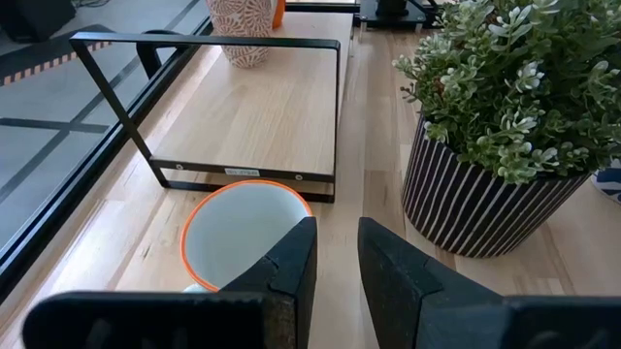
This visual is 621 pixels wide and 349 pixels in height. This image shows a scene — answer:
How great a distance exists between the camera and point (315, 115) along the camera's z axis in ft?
1.246

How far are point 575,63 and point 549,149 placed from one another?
49 millimetres

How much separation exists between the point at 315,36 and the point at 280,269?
52.6 centimetres

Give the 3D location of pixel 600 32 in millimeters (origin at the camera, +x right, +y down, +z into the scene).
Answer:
(147, -74, 159)

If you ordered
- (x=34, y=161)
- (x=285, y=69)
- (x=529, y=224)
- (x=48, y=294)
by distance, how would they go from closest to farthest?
(x=529, y=224)
(x=48, y=294)
(x=285, y=69)
(x=34, y=161)

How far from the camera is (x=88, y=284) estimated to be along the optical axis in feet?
0.959

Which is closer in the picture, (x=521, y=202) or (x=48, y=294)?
(x=521, y=202)

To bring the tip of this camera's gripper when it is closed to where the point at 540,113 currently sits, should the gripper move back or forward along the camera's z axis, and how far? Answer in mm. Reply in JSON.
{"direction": "forward", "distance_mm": 71}

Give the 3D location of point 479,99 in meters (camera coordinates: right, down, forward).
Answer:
(0.106, -0.050, 0.199)

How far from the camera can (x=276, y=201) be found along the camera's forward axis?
234 mm

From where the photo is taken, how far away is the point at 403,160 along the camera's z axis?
15.22 inches

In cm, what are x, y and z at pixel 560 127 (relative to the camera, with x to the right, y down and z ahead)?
(13.9, -2.8, 17.4)

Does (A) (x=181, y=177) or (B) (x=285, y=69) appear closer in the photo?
(A) (x=181, y=177)

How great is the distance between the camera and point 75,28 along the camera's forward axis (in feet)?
9.478

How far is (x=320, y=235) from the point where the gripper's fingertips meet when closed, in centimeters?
21.4

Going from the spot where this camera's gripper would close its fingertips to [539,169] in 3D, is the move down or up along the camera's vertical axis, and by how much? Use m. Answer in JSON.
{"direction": "up", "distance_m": 0.024}

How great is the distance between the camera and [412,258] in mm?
73

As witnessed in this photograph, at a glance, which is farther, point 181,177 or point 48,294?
point 181,177

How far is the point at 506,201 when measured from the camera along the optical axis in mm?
229

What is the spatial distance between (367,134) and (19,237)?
40.1 centimetres

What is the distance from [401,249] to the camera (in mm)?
78

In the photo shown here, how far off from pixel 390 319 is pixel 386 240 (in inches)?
0.77

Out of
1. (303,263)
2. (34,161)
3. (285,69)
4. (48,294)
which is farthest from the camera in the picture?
(34,161)

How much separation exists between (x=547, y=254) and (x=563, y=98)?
183 mm

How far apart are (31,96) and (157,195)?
8.337 feet

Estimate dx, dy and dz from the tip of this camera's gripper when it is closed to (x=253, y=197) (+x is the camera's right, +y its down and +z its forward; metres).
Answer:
(-0.054, -0.004, 0.125)

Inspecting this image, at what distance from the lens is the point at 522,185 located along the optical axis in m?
0.213
